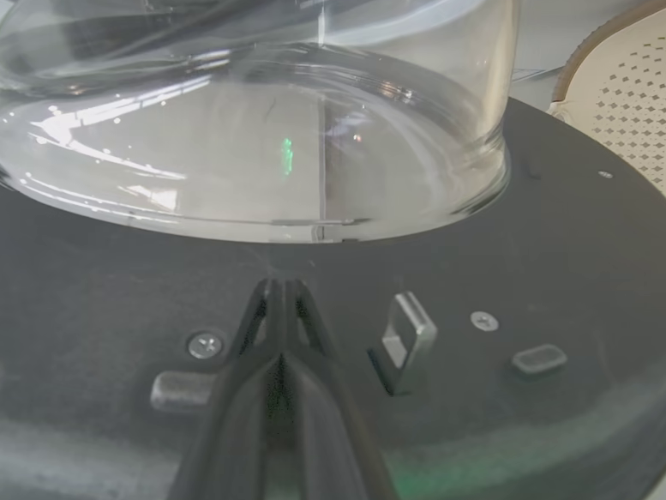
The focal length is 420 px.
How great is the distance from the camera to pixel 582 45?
1.250ft

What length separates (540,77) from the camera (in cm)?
46.0

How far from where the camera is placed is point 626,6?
0.33 meters

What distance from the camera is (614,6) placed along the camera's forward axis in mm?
335

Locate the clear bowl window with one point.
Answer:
[232,117]

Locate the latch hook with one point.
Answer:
(404, 340)
